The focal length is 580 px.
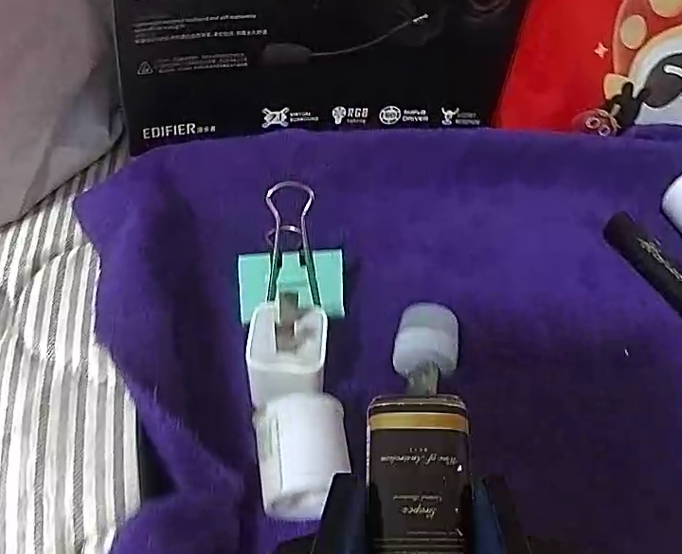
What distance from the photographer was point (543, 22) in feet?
0.899

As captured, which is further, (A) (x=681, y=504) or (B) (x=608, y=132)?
(B) (x=608, y=132)

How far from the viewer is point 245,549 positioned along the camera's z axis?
0.538 ft

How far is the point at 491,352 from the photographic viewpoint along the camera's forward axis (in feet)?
0.746

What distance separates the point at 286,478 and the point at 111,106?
22.8cm

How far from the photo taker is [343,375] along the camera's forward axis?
215 mm

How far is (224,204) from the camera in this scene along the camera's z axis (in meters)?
0.253

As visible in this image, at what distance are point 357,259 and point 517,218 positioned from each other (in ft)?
0.291

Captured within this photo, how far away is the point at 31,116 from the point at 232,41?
10.2cm

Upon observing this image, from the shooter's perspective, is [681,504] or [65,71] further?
[65,71]

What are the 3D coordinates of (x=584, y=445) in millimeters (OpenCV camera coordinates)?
(92, 64, 201)

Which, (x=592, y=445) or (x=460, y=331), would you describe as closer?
(x=592, y=445)

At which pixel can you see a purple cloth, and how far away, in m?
(522,275), 0.258 m

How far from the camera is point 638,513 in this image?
0.181m

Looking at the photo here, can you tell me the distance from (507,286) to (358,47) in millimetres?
142

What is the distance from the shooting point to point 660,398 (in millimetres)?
217

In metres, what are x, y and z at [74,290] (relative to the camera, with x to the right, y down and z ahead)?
(-0.121, 0.003, 0.243)

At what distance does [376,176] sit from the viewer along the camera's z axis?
27.2cm
